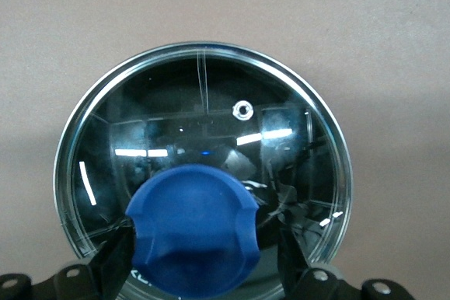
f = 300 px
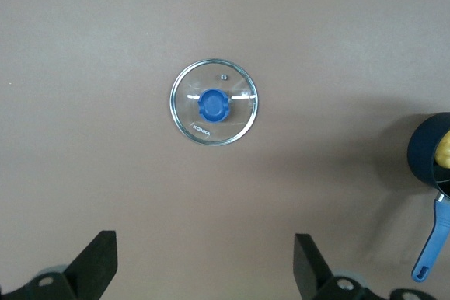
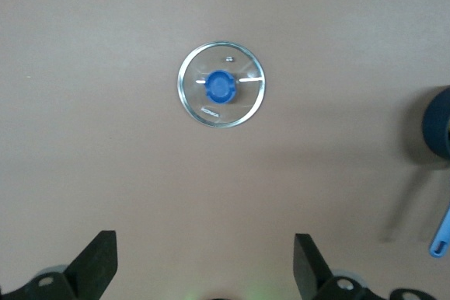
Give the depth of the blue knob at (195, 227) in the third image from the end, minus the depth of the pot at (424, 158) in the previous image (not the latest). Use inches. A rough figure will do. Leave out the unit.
-17
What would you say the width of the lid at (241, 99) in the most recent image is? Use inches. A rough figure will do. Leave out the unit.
7
